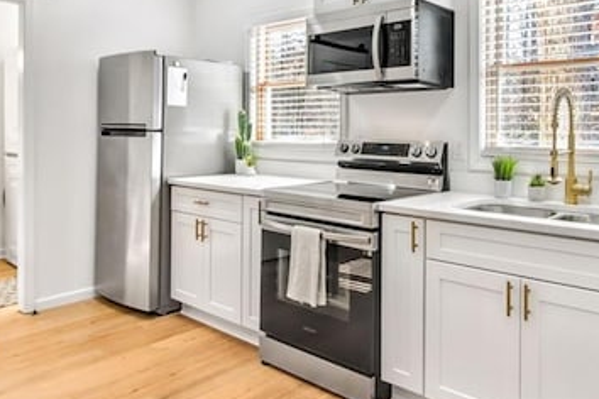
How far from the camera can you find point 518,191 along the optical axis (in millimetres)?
2523

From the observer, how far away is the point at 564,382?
5.96 ft

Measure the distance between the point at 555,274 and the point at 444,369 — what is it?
2.21 ft

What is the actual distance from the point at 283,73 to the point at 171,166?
1.03 meters

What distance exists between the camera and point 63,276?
4.18 metres

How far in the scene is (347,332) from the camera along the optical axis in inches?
99.7

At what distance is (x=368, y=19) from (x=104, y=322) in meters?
2.63

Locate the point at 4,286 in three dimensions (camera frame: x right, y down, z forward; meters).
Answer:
(-2.31, 0.67, 4.76)

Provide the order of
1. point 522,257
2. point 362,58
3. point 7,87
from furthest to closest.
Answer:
point 7,87
point 362,58
point 522,257

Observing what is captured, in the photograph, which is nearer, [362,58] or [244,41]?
[362,58]

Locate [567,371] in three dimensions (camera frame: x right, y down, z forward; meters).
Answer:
(0.95, 0.61, 1.80)

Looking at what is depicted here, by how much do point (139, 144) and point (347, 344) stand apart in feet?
6.90

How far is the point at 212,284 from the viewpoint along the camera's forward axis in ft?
11.5

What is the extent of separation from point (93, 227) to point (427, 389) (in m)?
2.93

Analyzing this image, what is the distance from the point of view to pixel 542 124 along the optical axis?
2.46 metres

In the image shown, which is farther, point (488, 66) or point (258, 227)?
point (258, 227)

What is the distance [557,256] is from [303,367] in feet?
4.85

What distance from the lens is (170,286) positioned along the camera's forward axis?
154 inches

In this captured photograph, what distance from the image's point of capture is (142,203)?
383cm

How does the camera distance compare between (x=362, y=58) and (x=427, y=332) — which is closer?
(x=427, y=332)

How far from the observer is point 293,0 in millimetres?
3714

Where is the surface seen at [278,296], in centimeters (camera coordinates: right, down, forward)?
(-9, 50, 290)

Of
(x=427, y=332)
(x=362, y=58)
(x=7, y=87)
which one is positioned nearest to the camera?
(x=427, y=332)
